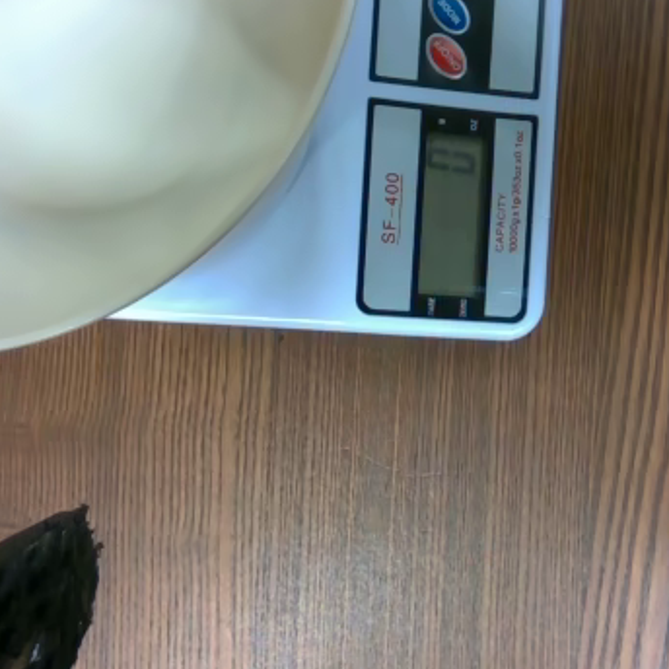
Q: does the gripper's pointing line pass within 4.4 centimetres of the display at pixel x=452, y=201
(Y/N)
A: Y.
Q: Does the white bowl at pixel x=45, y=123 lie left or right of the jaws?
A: Left.
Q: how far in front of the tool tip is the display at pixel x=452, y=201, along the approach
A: 12.9 centimetres.
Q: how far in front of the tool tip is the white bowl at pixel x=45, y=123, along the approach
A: 11.5 centimetres.
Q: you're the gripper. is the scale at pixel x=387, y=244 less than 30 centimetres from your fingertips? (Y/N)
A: Y.
